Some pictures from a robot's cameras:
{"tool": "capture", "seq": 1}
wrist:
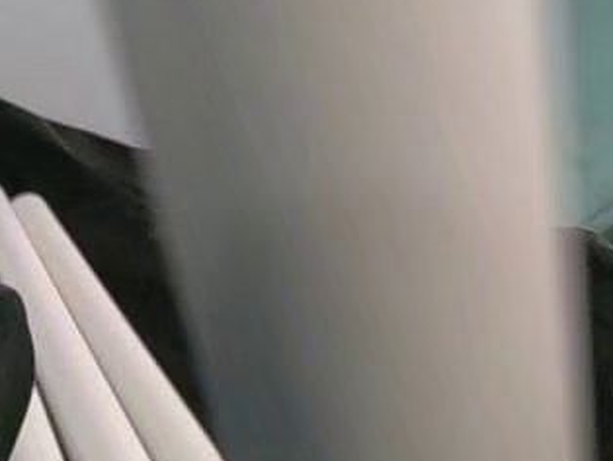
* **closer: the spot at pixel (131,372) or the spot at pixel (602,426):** The spot at pixel (602,426)
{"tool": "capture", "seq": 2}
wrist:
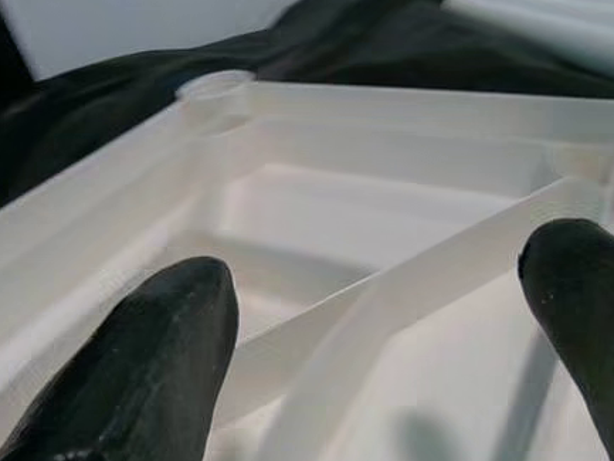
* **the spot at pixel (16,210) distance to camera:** 26.3 centimetres
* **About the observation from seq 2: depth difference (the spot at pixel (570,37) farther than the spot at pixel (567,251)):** 33.7 centimetres
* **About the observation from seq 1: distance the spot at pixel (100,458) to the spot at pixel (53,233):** 20.7 centimetres
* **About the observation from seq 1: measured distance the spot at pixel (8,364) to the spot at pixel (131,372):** 21.3 centimetres
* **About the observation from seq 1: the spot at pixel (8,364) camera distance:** 8.8 centimetres
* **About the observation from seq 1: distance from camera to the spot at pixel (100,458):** 24.9 centimetres
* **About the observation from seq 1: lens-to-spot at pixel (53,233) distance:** 42.8 centimetres
